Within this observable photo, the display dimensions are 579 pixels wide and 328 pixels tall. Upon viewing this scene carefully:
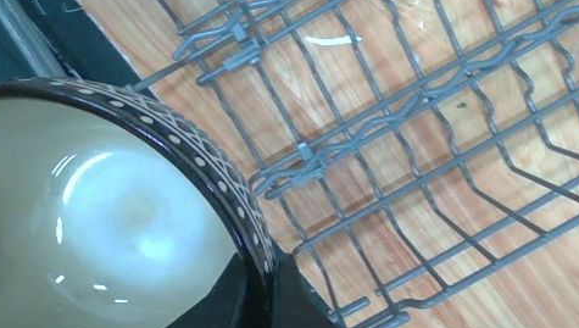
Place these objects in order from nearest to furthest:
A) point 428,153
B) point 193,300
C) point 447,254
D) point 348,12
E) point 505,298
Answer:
point 193,300
point 447,254
point 348,12
point 428,153
point 505,298

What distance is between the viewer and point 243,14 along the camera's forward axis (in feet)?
1.056

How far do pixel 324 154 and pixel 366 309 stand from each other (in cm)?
12.2

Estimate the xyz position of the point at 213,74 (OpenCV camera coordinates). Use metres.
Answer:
(-0.046, -0.054, 0.324)

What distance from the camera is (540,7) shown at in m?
0.334

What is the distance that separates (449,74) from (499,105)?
1.63 inches

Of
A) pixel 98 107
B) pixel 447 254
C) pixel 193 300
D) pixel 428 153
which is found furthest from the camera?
pixel 428 153

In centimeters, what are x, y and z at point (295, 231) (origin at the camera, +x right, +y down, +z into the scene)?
(0.4, 4.6, 35.9)

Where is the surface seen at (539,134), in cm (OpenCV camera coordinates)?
(17.0, -2.0, 35.8)

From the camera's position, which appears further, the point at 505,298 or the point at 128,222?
the point at 505,298

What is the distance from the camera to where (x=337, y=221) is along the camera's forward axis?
14.16 inches

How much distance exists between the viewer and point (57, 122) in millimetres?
149

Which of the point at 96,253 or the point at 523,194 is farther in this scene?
the point at 523,194

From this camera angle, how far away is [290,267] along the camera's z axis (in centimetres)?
12.7

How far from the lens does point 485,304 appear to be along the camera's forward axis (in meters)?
0.385

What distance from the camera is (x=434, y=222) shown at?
36.6 cm

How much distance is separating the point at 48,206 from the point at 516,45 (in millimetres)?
297

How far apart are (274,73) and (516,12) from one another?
15.8cm

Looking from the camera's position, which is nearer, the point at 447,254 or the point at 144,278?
the point at 144,278

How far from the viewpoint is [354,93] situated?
341mm

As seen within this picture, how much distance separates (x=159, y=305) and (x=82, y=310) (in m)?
0.026

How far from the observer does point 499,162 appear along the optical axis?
1.182 ft

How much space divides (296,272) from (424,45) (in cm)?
25.2
